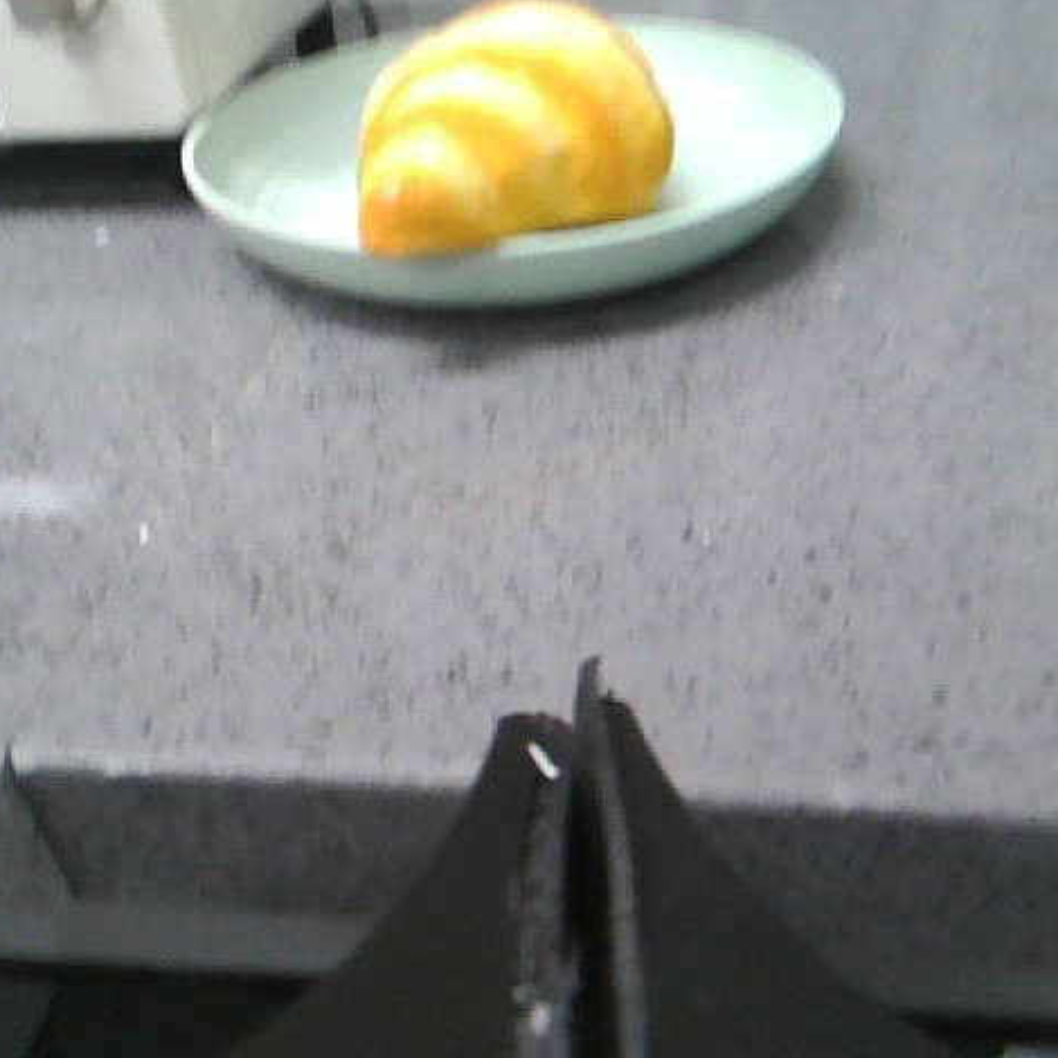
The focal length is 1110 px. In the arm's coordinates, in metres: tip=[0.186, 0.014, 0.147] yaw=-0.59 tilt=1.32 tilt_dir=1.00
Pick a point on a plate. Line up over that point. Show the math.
Plate: at (271, 156)
Where the gripper would land: (604, 1023)
Offset right in the image ≈ -0.095 m
Offset up in the image ≈ 0.283 m
Image right, in the arm's axes = (cos(yaw), sin(yaw)) = (cos(-0.59), sin(-0.59)) = (0.831, -0.556)
Image up, in the arm's axes = (-sin(yaw), cos(yaw)) = (0.556, 0.831)
Move = offset right × image right + offset up × image up = -0.095 × (0.831, -0.556) + 0.283 × (0.556, 0.831) = (0.078, 0.288) m
Target = tip + move = (0.186, 0.014) + (0.078, 0.288) = (0.264, 0.302) m
Length of the move = √(0.078² + 0.288²) = 0.298 m
Already lined up (within 0.02 m)? 0.298 ≥ 0.02, so no
